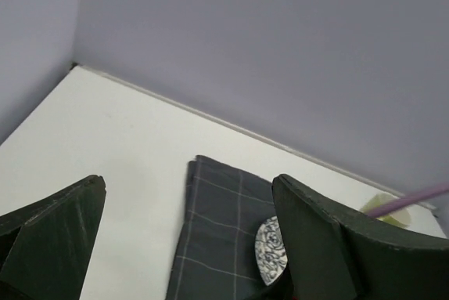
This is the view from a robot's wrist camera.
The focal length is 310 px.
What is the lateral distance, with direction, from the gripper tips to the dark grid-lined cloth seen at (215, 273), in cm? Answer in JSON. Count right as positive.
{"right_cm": 2.9}

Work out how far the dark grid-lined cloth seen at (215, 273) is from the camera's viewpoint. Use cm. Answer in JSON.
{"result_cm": 48.7}

